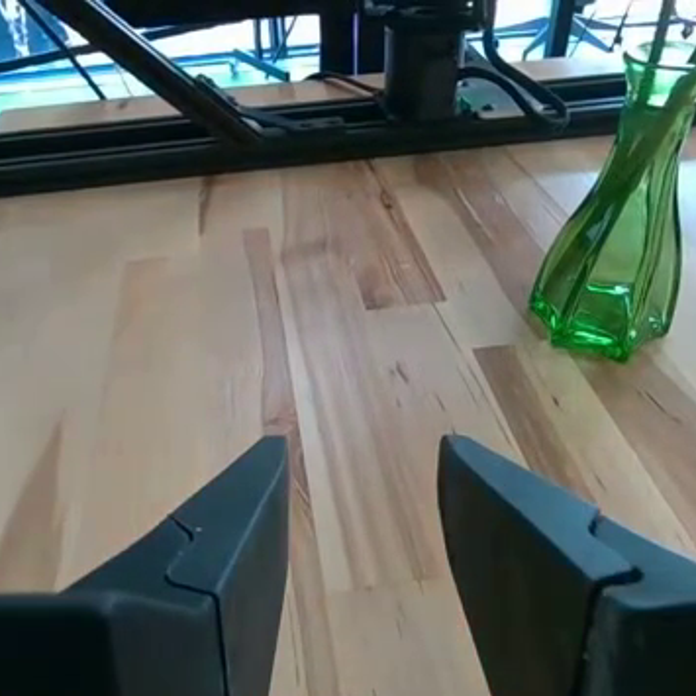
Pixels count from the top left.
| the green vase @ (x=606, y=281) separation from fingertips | 217 mm |
